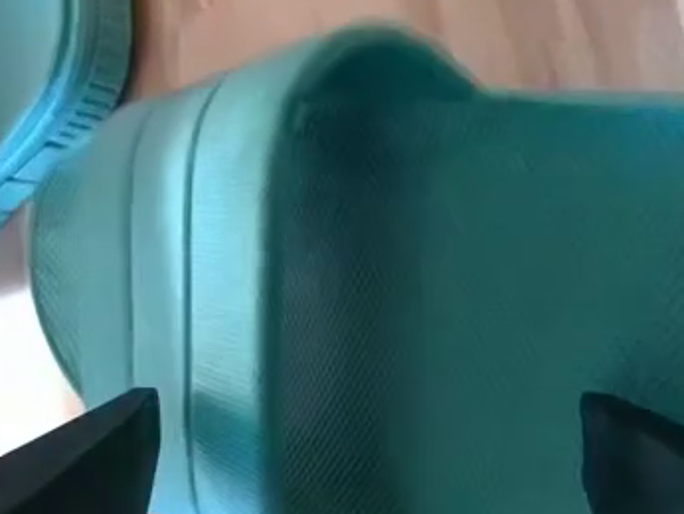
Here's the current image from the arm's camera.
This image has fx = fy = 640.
In my own camera frame, to point at the loose teal slide I have to go up.
The left-right offset of the loose teal slide with respect to the end effector is 2 cm to the right.
Looking through the camera, the loose teal slide is about 12 cm away.
